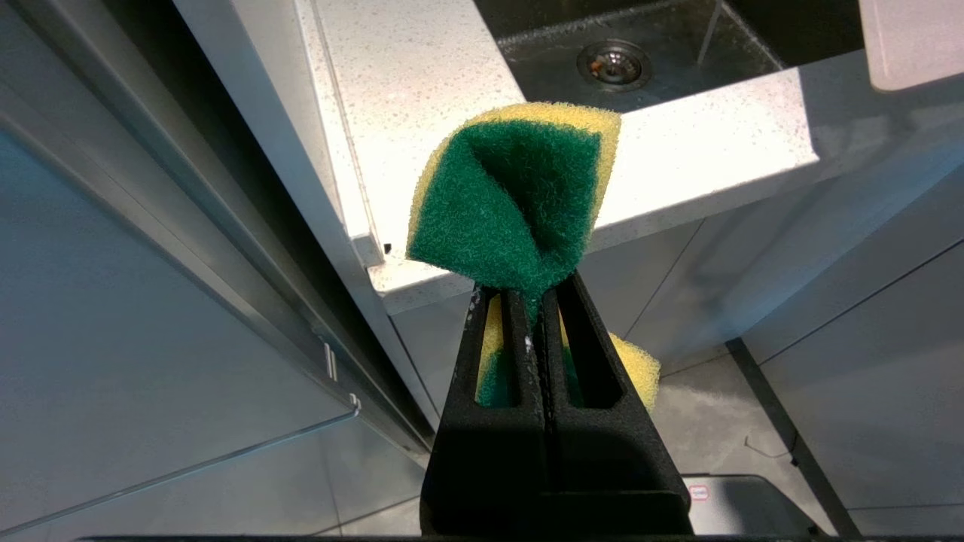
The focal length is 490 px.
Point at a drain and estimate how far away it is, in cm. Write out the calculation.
Position in the image: (614, 65)
Edges: (577, 65), (651, 65)
Size in pixels = 651 - 577 = 74 px
Actual size ≈ 11.8 cm
Distance = focal length × actual size / size in pixels = 490 × 11.8 / 74 = 78.1 cm
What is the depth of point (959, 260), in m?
0.62
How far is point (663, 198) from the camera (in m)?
0.37
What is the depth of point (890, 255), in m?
0.70
